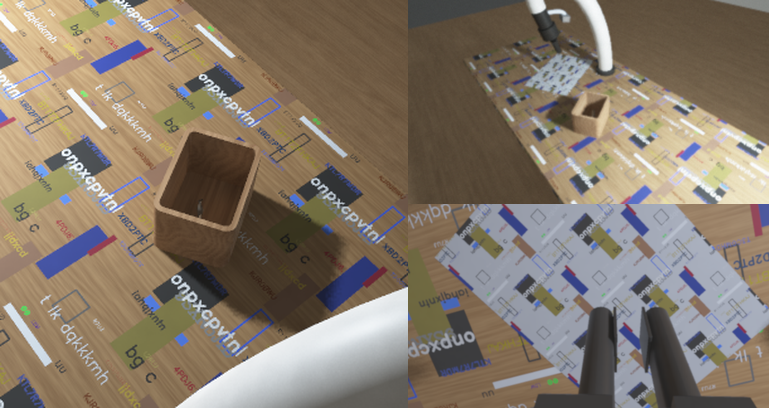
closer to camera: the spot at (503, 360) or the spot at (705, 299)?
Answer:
the spot at (705, 299)
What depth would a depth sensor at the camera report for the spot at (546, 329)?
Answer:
25.1 cm
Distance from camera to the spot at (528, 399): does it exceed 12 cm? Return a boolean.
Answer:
true
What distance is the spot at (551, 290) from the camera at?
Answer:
23.9 cm
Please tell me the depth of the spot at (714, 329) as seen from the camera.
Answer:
23.5 cm
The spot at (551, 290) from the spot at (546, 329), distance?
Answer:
4.3 cm
